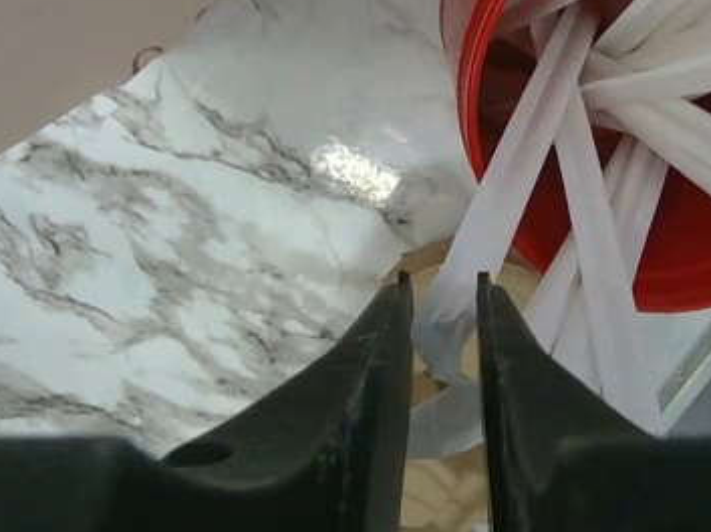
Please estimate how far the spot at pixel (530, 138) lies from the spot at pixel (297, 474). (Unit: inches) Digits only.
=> 5.3
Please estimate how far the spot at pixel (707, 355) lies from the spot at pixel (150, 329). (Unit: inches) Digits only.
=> 10.8
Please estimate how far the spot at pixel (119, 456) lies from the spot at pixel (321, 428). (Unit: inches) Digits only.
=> 1.9
